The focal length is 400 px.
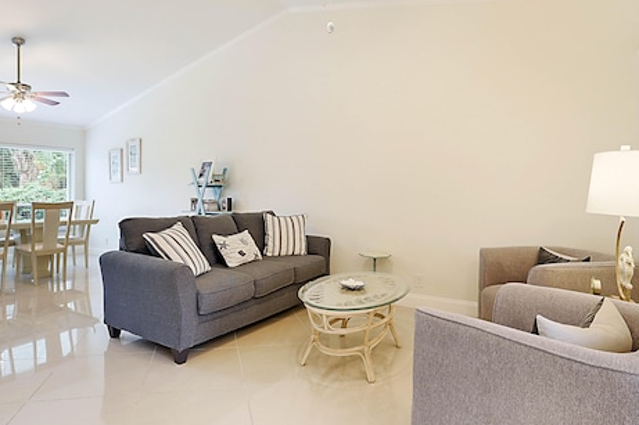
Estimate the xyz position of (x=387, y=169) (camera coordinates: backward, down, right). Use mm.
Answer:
(-4256, -459, 692)

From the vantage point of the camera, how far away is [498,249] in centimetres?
347

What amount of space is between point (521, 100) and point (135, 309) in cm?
376

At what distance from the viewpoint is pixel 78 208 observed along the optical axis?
19.0 feet

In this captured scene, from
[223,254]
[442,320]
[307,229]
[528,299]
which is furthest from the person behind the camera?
[307,229]

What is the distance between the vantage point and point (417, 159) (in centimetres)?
412

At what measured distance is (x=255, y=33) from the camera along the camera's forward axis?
4936 millimetres

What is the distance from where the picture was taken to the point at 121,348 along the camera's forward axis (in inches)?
116

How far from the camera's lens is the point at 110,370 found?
2568 millimetres

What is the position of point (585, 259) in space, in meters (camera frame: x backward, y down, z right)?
(-3.15, 0.34, 1.92)

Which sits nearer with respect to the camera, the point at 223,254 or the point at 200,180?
the point at 223,254

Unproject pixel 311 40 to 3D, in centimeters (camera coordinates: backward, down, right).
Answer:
(-457, -202, -11)

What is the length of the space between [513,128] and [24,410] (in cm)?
424

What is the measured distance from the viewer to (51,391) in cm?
227

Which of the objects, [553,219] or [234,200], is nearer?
[553,219]

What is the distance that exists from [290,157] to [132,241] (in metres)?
2.26

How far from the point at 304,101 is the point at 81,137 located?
493cm

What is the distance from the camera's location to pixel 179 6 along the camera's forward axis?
4.05 meters

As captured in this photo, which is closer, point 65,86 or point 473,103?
point 473,103

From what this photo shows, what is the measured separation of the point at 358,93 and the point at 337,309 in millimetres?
2695

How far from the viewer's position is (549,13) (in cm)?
363

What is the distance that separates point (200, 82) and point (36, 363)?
4.10 m

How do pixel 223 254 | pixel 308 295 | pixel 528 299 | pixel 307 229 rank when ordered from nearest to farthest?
pixel 528 299 < pixel 308 295 < pixel 223 254 < pixel 307 229
